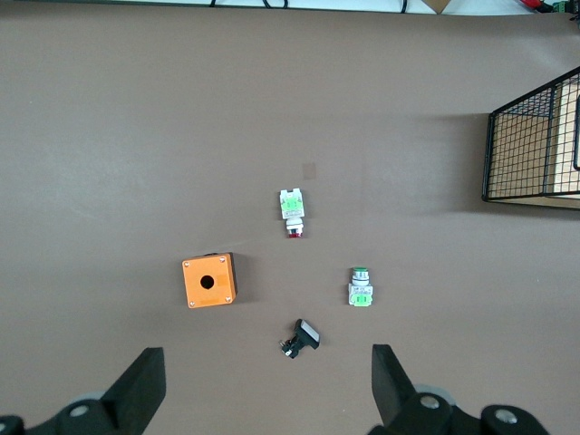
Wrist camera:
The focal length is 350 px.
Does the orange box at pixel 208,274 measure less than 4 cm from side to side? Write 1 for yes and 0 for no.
0
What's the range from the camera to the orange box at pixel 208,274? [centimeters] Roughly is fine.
56 cm.
